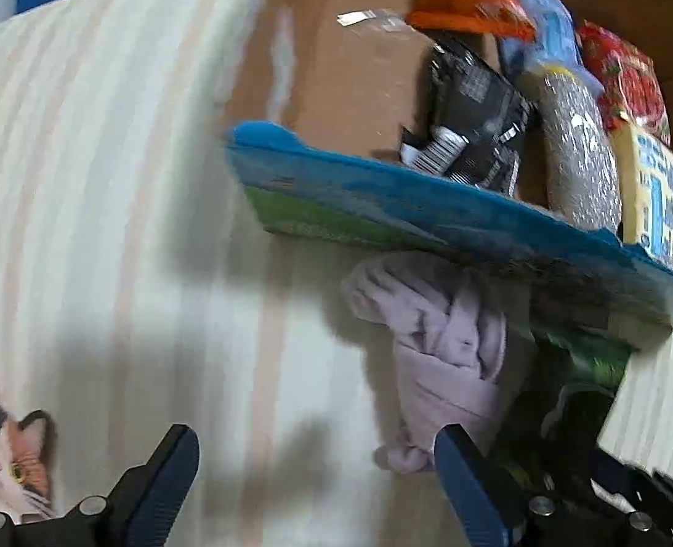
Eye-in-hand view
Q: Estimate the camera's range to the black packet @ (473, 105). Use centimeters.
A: 17.6
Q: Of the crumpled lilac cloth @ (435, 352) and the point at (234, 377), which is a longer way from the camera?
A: point at (234, 377)
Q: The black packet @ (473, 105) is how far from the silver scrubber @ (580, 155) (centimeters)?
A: 6.6
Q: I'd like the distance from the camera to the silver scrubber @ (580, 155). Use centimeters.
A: 17.1
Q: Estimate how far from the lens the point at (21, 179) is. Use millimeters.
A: 182
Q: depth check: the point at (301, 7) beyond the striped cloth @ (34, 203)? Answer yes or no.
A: No
